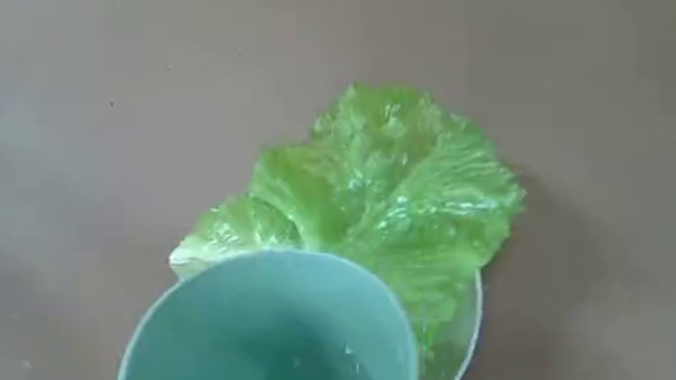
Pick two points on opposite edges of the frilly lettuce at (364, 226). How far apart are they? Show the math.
Real size ≈ 10.4 cm
Opposite edges: (260, 156), (462, 292)
Size in pixels = sqrt((462 - 260)^2 + (292 - 156)^2) = 244 px
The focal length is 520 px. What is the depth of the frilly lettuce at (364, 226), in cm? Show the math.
Distance from the camera = focal length * real size / size in pixels = 520 * 10.4 / 244 = 22.2 cm
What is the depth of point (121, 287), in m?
0.377
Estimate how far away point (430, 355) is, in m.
0.204
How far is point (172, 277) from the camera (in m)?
0.352
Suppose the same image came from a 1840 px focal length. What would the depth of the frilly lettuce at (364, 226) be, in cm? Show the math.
Distance from the camera = focal length * real size / size in pixels = 1840 * 10.4 / 244 = 78.4 cm
